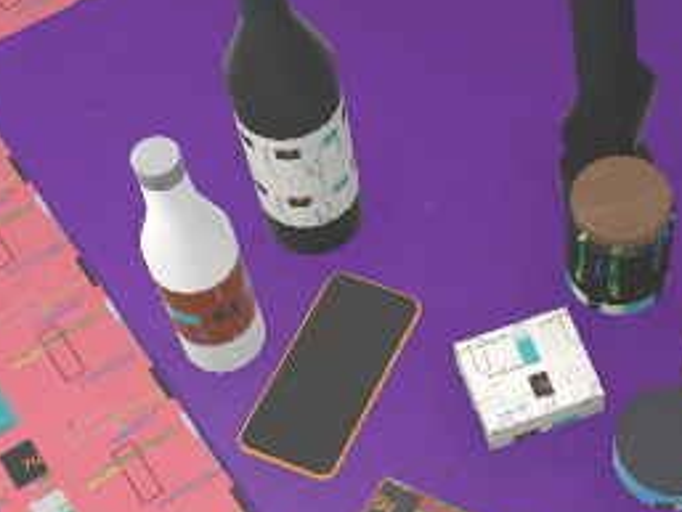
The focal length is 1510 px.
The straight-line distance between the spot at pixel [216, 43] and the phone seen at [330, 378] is 13.5 inches.
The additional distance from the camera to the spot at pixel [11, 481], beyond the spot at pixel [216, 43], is 22.7 inches.
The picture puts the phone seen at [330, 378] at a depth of 44.2 inches.
